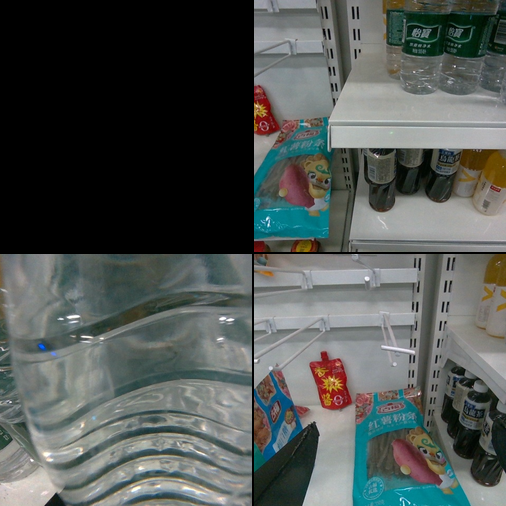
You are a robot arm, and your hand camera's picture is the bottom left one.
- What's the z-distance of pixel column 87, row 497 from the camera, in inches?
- About 3.0 in from the camera.
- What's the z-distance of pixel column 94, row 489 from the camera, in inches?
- About 3.1 in from the camera.
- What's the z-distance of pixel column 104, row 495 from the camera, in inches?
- About 3.1 in from the camera.
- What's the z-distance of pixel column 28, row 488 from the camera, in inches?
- About 8.6 in from the camera.
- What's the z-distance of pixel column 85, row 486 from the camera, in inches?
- About 3.2 in from the camera.
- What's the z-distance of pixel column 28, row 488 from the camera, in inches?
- About 8.6 in from the camera.
